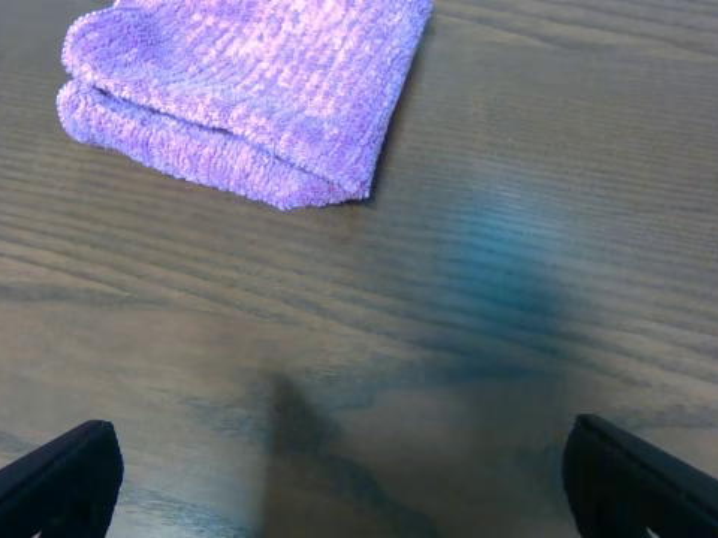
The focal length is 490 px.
From the viewpoint of this shot, is pixel (700, 441) under 300mm away? Yes or no?
yes

Give the range difference of pixel (445, 96) relative to pixel (147, 214).
around 32mm

how far is it pixel (497, 304) to pixel (235, 398)
around 107mm

